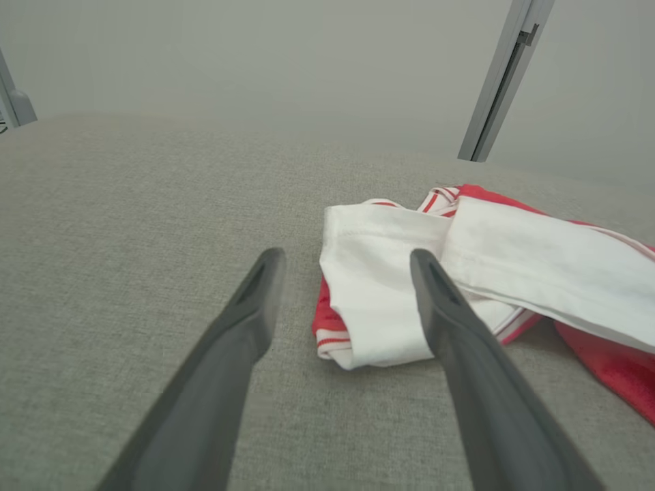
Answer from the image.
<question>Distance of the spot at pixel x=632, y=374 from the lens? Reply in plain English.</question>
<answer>The depth is 158 mm.</answer>
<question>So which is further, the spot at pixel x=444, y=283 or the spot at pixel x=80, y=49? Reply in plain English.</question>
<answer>Looks like the spot at pixel x=80, y=49.</answer>
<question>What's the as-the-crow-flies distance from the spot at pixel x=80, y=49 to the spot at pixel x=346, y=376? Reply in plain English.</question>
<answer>I'd say 848 mm.</answer>
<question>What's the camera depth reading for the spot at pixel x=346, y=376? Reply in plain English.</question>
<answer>167 mm, roughly.</answer>
